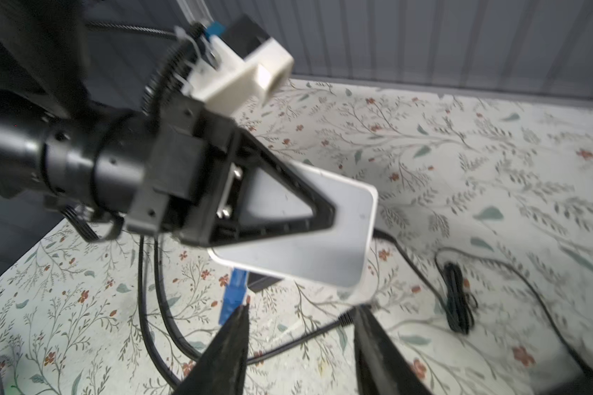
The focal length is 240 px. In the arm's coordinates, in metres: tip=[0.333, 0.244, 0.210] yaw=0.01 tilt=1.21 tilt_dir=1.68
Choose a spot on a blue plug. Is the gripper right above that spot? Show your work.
Blue plug: at (233, 294)
Spot straight below the gripper: (350, 373)
Gap right in the picture ≈ -0.052 m
Gap up in the picture ≈ 0.026 m
Picture right, in the arm's axes = (cos(yaw), sin(yaw)) = (cos(0.01), sin(0.01)) = (1.000, 0.010)
Picture up, in the arm's axes = (-sin(yaw), cos(yaw)) = (-0.010, 1.000)
Move = gap right · picture right + gap up · picture up = -0.052 · (1.000, 0.010) + 0.026 · (-0.010, 1.000) = (-0.052, 0.025) m
Target = tip + move = (0.333, 0.244) + (-0.052, 0.025) = (0.281, 0.269) m
Distance to move = √((-0.052)² + 0.025²) = 0.058 m
Lined up (within 0.02 m)? 0.058 ≥ 0.02, so no
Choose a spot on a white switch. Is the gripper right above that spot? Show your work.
White switch: at (323, 246)
Spot straight below the gripper: (350, 373)
Gap right in the picture ≈ 0.005 m, ignoring height (the point only appears left of the landing spot because of the viewpoint)
Gap up in the picture ≈ 0.049 m
Picture right, in the arm's axes = (cos(yaw), sin(yaw)) = (cos(0.01), sin(0.01)) = (1.000, 0.010)
Picture up, in the arm's axes = (-sin(yaw), cos(yaw)) = (-0.010, 1.000)
Move = gap right · picture right + gap up · picture up = 0.005 · (1.000, 0.010) + 0.049 · (-0.010, 1.000) = (0.005, 0.049) m
Target = tip + move = (0.333, 0.244) + (0.005, 0.049) = (0.338, 0.293) m
Distance to move = √(0.005² + 0.049²) = 0.049 m
Lined up (within 0.02 m)? 0.049 ≥ 0.02, so no
